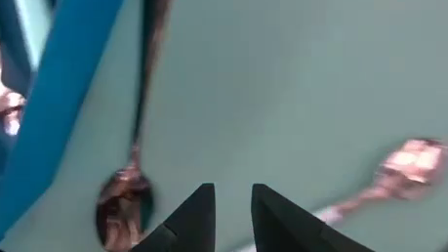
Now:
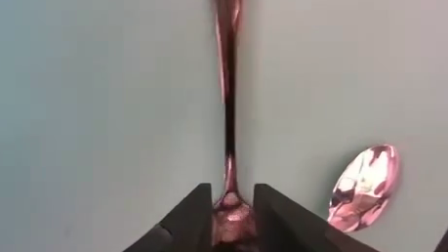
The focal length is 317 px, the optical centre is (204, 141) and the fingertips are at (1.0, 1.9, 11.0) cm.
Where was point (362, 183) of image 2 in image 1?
[408, 166]
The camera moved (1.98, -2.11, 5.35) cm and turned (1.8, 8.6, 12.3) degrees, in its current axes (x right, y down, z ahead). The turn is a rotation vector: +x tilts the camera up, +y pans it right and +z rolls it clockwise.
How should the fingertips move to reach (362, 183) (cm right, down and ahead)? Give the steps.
In image 1: (408, 166)
Lens distortion: small
With the camera's turn undone = (408, 166) rotated by (-1.8, -8.6, -12.3) degrees = (348, 138)
Parallax in y = 138 - 183 = -45 px
Pixels from centre = 138 - 141 = -3 px
Depth = (focal length * move down - pixels from centre * move ahead) / parallax = (317 * (-2.11) - (-3) * 5.35) / (-45) = (-668.87 - (-16.05)) / (-45) = -652.82 / (-45) = 14.5 cm
Right of the camera = (x - centre x) * depth / focal length = (362 - 204) * 14.5 / 317 = 7.2 cm
Down from the camera = (y - centre y) * depth / focal length = (183 - 141) * 14.5 / 317 = 1.9 cm
From the fingertips = (right, down, depth) - fingertips = (7.2, 1.9, 14.5) - (1.0, 1.9, 11.0) = (6.2, 0.0, 3.5) cm
Between the fingers? no
